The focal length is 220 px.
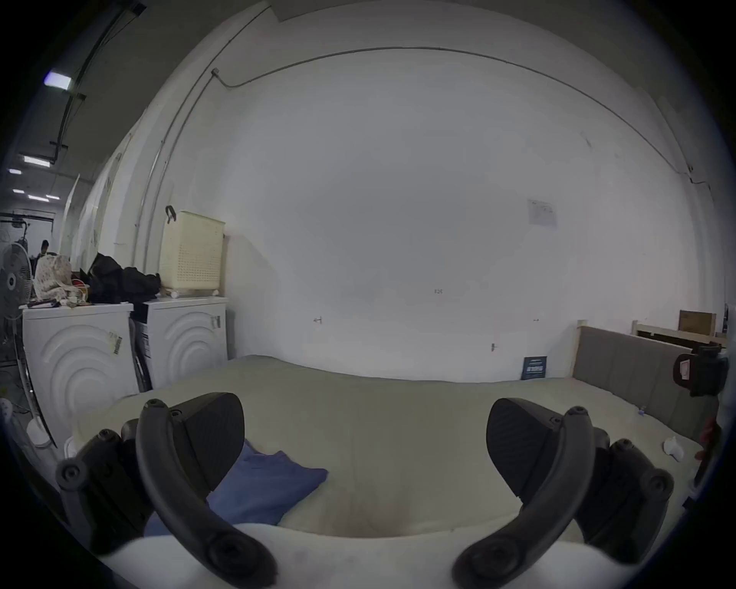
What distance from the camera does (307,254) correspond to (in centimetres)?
121.9

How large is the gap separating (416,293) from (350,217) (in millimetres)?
561

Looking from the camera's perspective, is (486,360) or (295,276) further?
(295,276)

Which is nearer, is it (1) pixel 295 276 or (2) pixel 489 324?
(2) pixel 489 324

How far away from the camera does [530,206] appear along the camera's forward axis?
100.8cm

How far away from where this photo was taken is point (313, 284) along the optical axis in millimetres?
1213

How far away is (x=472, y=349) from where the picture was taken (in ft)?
3.53

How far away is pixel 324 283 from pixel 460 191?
942 millimetres

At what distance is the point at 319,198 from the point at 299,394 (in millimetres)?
1064

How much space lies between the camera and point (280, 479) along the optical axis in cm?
35.3

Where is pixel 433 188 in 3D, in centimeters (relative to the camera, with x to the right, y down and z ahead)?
(36.5, -60.6, 110.2)

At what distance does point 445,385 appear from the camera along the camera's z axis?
988mm

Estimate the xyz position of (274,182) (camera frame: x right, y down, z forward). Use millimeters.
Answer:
(-638, -763, 1260)

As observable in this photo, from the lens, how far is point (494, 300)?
1.06 m

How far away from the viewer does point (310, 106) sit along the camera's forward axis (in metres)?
1.22

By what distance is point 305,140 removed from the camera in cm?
122.4

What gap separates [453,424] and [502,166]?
1.41 metres

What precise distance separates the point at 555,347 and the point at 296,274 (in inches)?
64.85

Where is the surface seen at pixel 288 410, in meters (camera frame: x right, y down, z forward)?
(-0.286, 0.408, 0.673)

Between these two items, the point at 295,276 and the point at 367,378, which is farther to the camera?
the point at 295,276

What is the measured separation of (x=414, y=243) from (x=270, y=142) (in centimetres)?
133.3
